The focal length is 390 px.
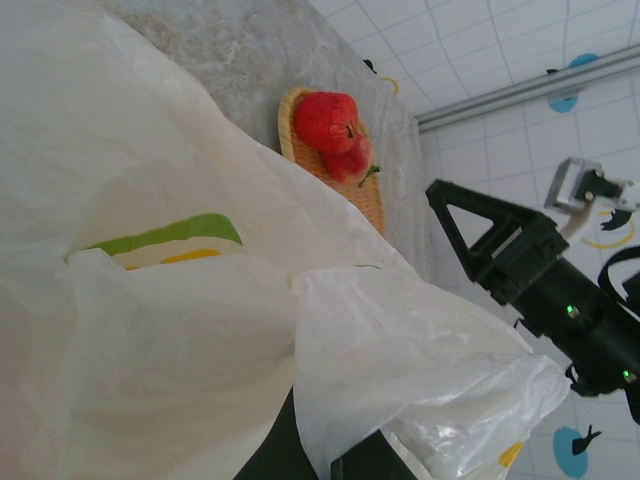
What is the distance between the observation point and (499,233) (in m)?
0.277

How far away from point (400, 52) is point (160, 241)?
566 millimetres

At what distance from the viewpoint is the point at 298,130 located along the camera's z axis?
1.276 ft

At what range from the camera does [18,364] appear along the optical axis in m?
0.184

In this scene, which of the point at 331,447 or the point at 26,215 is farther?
the point at 26,215

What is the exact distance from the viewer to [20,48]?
0.683 ft

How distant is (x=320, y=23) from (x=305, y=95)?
0.182 meters

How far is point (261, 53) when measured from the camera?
39.5 cm

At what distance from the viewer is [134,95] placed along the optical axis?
24.1 cm

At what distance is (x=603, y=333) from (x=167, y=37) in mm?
393

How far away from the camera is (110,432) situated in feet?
0.662

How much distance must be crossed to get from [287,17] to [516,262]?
36.7 cm

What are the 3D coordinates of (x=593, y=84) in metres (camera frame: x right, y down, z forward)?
(0.503, -0.288, 0.710)

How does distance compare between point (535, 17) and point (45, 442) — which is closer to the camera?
point (45, 442)

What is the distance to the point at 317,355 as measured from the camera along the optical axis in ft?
0.311

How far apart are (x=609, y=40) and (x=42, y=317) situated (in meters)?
0.857

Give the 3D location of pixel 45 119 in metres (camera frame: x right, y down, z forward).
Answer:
(-0.151, -0.067, 0.213)

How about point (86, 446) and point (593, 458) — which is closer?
point (86, 446)

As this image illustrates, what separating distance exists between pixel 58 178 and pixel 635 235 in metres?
0.815

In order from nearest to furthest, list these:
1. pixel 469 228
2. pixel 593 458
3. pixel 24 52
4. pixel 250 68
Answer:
1. pixel 24 52
2. pixel 250 68
3. pixel 593 458
4. pixel 469 228

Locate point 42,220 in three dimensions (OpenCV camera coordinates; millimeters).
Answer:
(-144, -11, 202)

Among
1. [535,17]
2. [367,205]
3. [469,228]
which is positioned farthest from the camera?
[469,228]

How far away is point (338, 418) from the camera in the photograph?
0.080 meters
